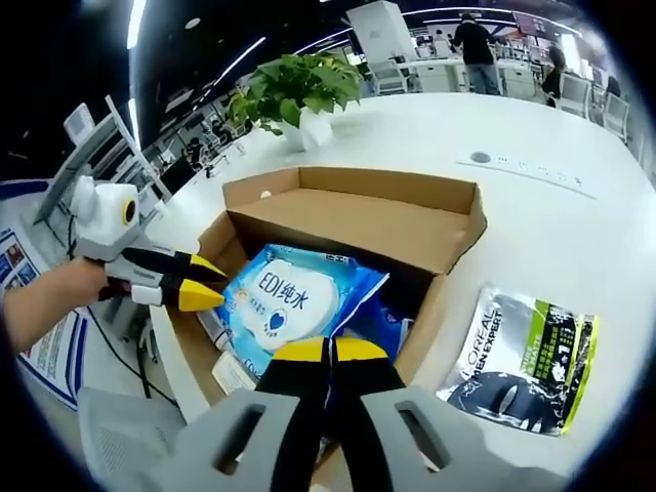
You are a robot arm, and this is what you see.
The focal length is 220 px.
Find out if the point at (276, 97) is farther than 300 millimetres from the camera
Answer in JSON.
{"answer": true}
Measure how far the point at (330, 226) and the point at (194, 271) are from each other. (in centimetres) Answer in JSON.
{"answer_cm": 16.5}
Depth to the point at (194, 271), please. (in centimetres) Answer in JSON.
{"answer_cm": 21.2}
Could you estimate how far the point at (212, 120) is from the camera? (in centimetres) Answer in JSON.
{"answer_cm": 486.1}
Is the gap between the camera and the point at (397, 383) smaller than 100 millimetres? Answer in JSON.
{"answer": true}
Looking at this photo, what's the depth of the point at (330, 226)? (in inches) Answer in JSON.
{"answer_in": 7.5}
